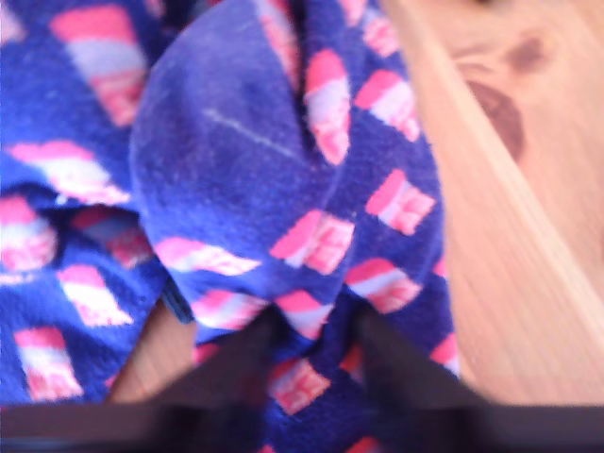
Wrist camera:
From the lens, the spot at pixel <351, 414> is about 11.9 cm away.
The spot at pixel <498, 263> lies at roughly 13.6 cm from the camera.
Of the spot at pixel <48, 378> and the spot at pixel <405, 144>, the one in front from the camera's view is the spot at pixel <405, 144>.
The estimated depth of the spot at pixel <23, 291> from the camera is 12.2 cm.
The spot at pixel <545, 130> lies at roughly 14.2 cm from the camera.
